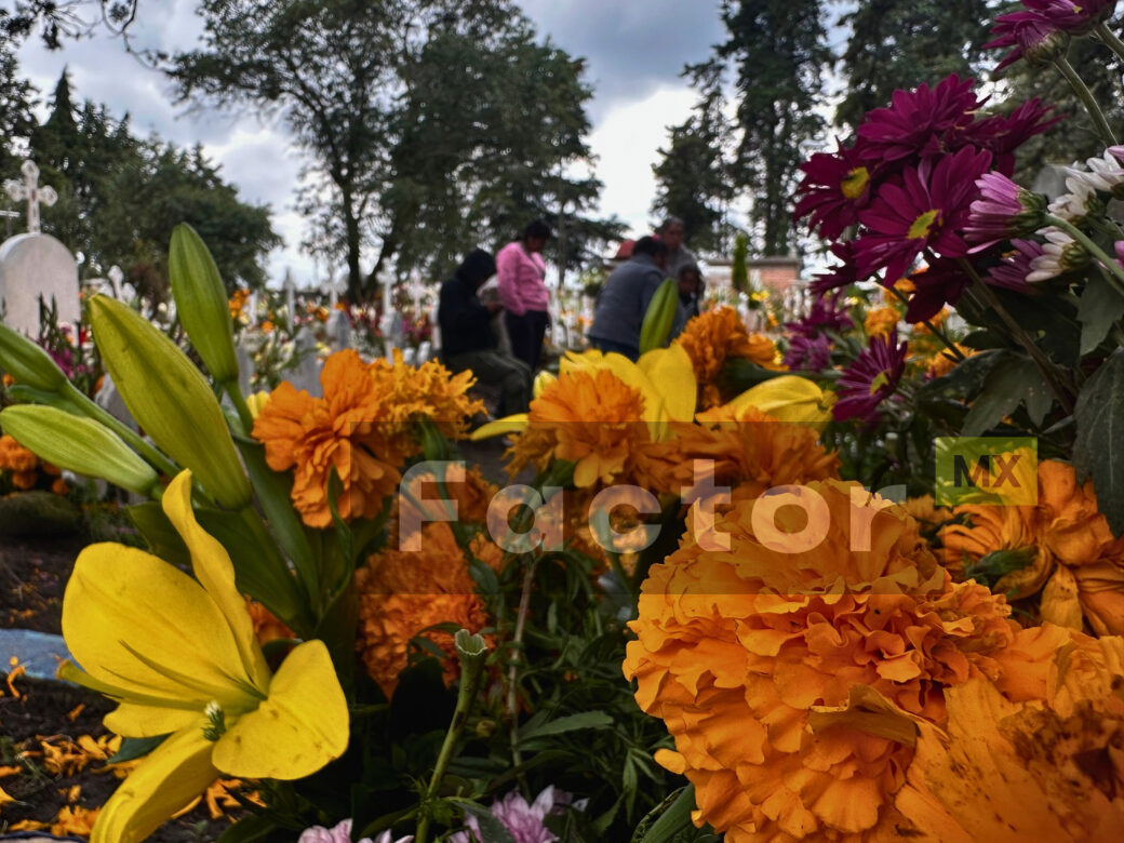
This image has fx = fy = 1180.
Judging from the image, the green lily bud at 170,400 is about 10.9 cm long.
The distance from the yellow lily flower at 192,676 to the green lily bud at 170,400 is 12.1 cm.
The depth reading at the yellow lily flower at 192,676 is 44.6 cm.
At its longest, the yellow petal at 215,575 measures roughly 8.2 cm.
